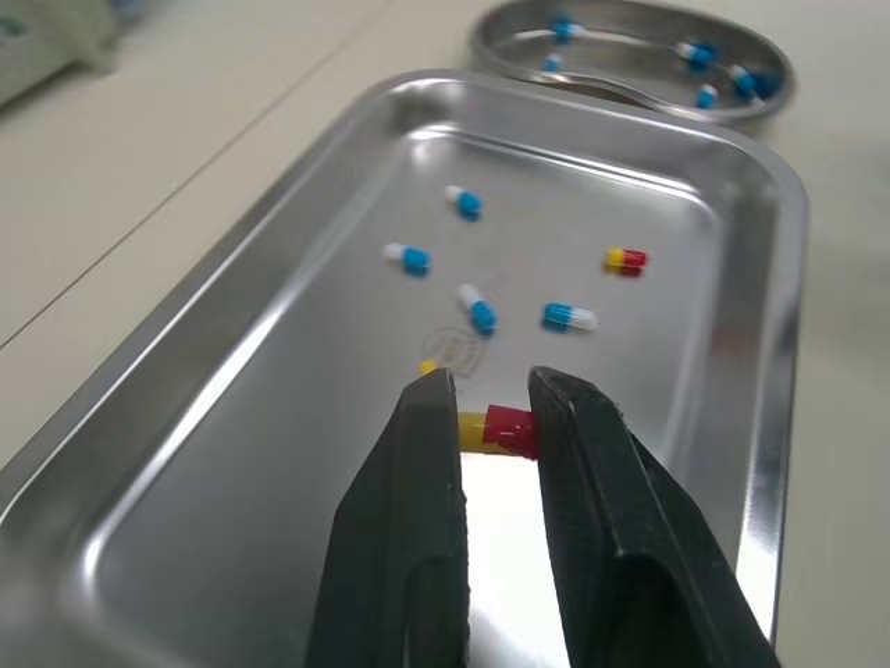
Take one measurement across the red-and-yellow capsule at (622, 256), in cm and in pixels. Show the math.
Actual span ≈ 1.7 cm
Endpoints: (605, 256), (647, 256)
Span in pixels = 647 − 605 = 42 px
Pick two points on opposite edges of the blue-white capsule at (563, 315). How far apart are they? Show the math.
Actual span ≈ 2.0 cm
Endpoints: (544, 315), (595, 317)
Span in pixels = √((595 − 544)² + (317 − 315)²) = 51 px
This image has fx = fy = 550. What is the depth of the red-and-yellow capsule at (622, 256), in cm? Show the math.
Depth = focal length × actual span / span in pixels = 550 × 1.7 / 42 = 22.3 cm
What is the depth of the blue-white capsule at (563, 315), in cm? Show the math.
Depth = focal length × actual span / span in pixels = 550 × 2.0 / 51 = 21.6 cm
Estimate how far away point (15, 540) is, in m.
0.145
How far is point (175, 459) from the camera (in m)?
0.182
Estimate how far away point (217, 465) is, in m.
0.182
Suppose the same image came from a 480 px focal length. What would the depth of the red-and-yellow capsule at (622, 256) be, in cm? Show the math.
Depth = focal length × actual span / span in pixels = 480 × 1.7 / 42 = 19.4 cm
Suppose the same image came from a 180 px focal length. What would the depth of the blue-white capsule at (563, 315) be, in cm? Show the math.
Depth = focal length × actual span / span in pixels = 180 × 2.0 / 51 = 7.1 cm
